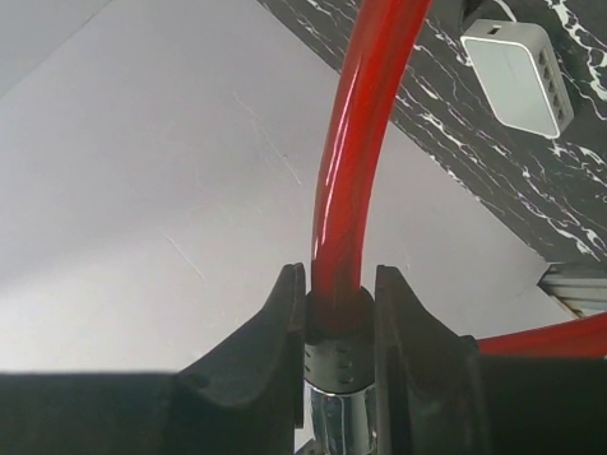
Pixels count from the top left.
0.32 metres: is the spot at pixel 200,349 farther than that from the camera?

yes

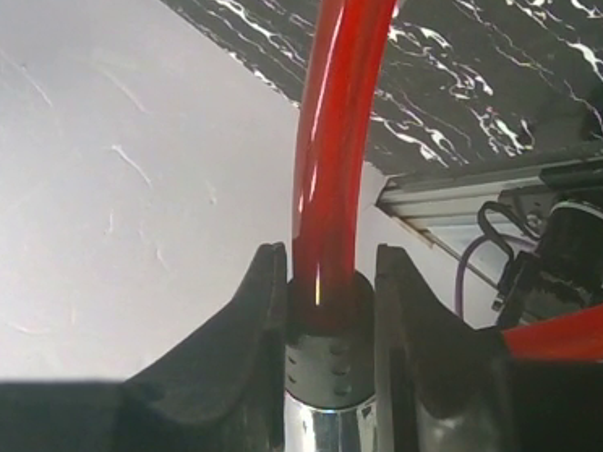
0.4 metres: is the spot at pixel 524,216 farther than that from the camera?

yes

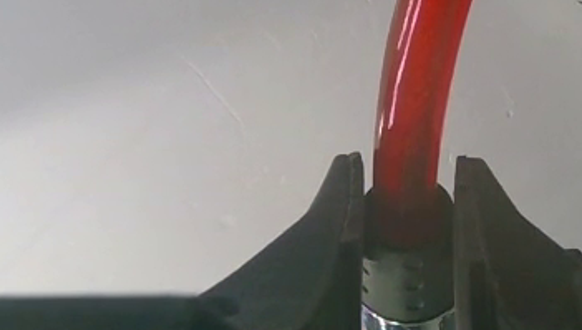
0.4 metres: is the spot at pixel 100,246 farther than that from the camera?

yes

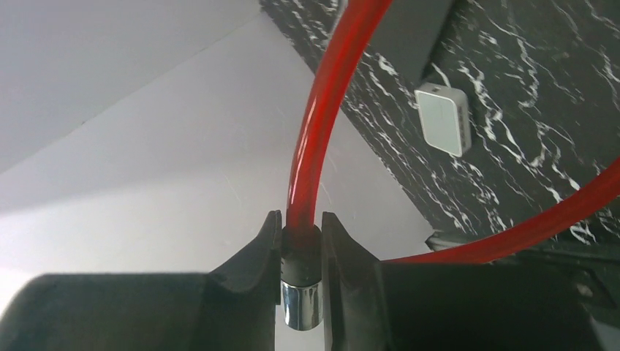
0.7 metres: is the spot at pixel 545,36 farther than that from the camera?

no

